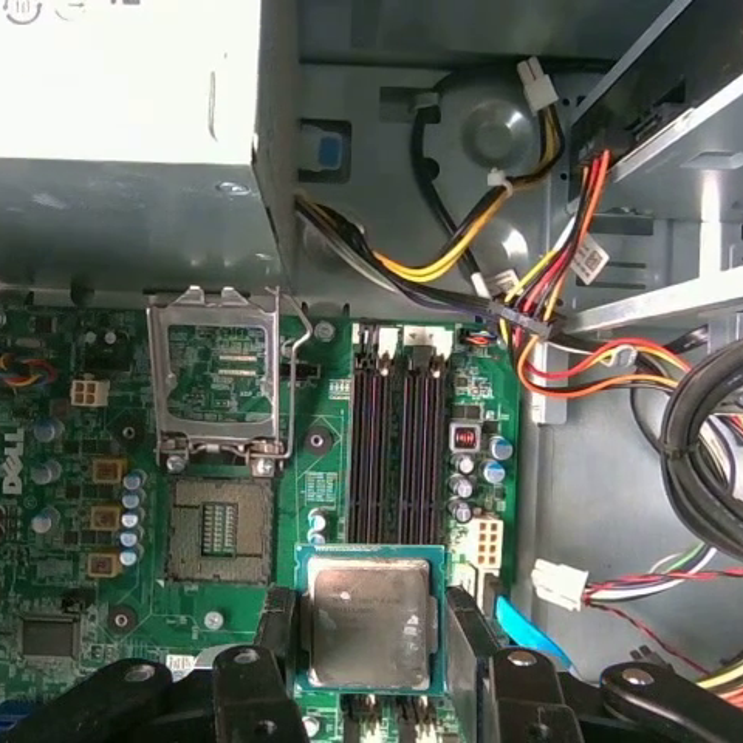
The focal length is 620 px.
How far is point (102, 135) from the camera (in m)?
0.104
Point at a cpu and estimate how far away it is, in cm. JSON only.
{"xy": [369, 624], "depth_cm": 15.1}
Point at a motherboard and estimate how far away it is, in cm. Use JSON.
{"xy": [81, 513], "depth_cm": 24.1}
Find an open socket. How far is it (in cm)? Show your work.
Position in the image: (215, 531)
Edge pixels: (168, 529), (272, 532)
Size in the image = √((272 − 168)² + (532 − 529)²) = 104 px
Real size ≈ 4.1 cm
Distance from the camera = focal length × real size ÷ size in the image = 620 × 4.1 ÷ 104 = 24.4 cm
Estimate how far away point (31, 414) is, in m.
0.242
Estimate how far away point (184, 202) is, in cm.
12.7
